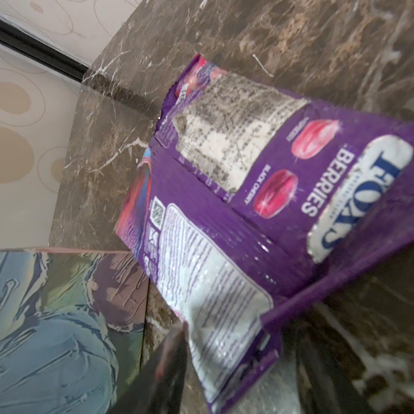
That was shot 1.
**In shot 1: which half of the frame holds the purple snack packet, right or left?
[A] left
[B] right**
[B]

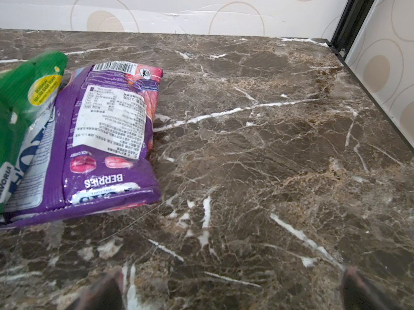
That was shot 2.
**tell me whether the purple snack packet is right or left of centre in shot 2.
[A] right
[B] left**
[B]

